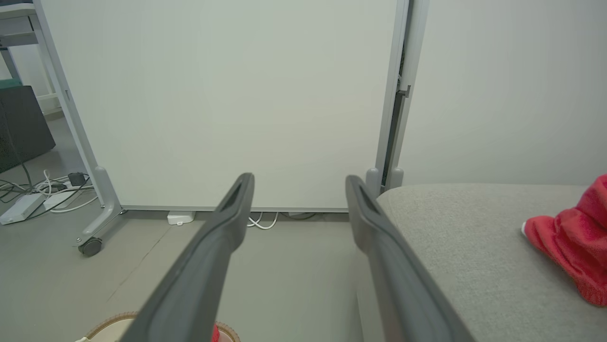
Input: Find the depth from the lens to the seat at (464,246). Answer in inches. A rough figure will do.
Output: 12 in.
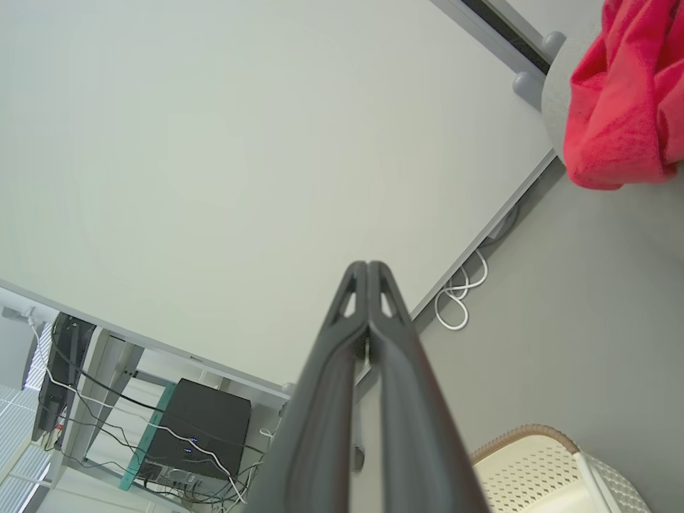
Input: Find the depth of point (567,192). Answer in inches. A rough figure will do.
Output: 27 in.
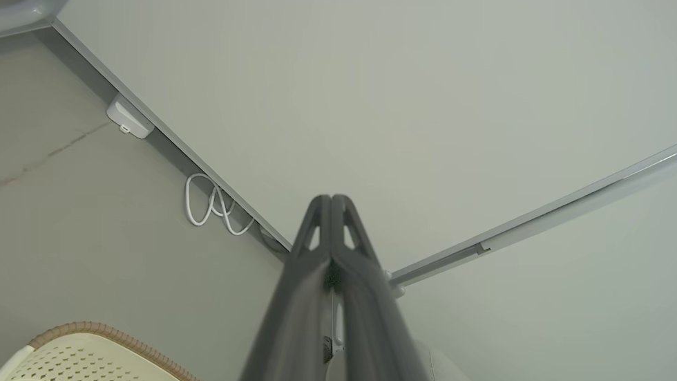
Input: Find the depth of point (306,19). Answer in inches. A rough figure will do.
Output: 23 in.
